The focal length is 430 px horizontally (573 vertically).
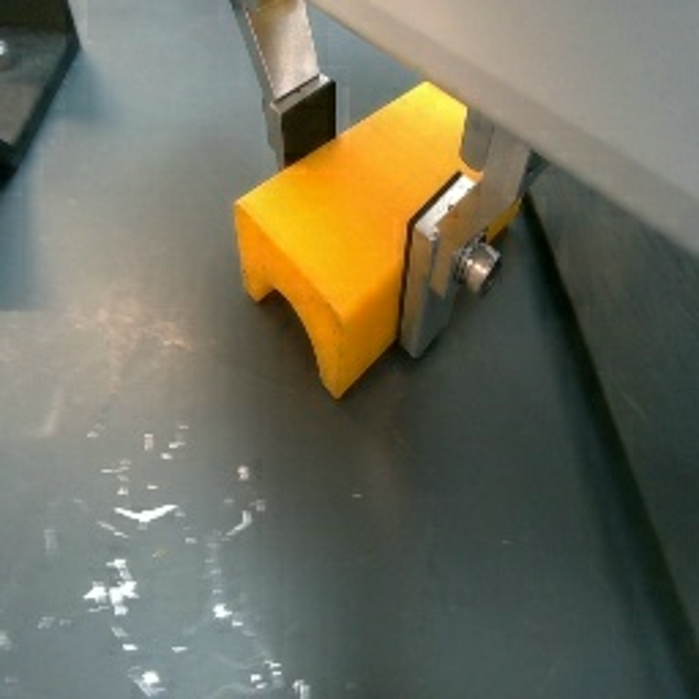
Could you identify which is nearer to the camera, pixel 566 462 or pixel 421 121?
pixel 566 462

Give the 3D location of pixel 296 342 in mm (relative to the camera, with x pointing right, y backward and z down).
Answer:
(-15, -139, -2)

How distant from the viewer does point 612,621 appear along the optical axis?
106 millimetres

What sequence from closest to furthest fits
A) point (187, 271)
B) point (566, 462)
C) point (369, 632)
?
1. point (369, 632)
2. point (566, 462)
3. point (187, 271)

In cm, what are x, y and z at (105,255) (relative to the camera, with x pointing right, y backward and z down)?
(-8.4, -15.0, -2.5)

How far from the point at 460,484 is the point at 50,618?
0.343ft

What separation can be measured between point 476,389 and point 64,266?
143mm

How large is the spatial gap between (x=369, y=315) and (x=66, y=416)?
89mm

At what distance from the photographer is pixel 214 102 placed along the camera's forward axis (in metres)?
0.199

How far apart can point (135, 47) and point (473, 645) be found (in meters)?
0.247

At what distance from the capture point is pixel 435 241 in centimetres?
11.1

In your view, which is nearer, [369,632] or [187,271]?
[369,632]

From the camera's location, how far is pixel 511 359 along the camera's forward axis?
143mm

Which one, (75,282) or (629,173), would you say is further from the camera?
(75,282)

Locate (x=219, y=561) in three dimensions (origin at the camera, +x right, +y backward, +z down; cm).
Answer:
(-3.0, -10.6, 4.0)

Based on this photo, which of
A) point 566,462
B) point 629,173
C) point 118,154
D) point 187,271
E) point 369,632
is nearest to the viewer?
point 629,173

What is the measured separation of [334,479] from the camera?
0.118 metres

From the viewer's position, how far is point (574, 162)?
6.6cm

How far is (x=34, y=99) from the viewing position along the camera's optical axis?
177 millimetres

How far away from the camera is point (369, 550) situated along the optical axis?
110 millimetres

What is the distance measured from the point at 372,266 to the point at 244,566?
2.71 inches

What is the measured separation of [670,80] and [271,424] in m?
0.103

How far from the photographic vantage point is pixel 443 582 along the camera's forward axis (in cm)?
10.8
